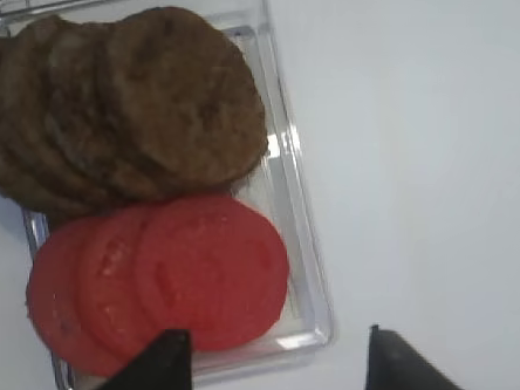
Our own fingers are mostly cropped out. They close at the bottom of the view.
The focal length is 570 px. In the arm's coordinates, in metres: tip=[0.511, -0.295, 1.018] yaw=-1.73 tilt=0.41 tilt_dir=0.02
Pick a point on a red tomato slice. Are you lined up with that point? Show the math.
Red tomato slice: at (211, 267)
Going straight down, the gripper lands at: (303, 308)
Offset right in the picture: about -0.045 m
Offset up in the picture: about 0.022 m
Picture right, in the arm's axes = (cos(yaw), sin(yaw)) = (cos(-1.73), sin(-1.73)) = (-0.159, -0.987)
Picture up, in the arm's axes = (-sin(yaw), cos(yaw)) = (0.987, -0.159)
Move = offset right * picture right + offset up * picture up = -0.045 * (-0.159, -0.987) + 0.022 * (0.987, -0.159) = (0.029, 0.041) m
Goal = tip + move = (0.511, -0.295) + (0.029, 0.041) = (0.540, -0.254) m
Length of the move = sqrt(0.029^2 + 0.041^2) = 0.050 m
Lined up (within 0.02 m)? 0.050 >= 0.02, so no
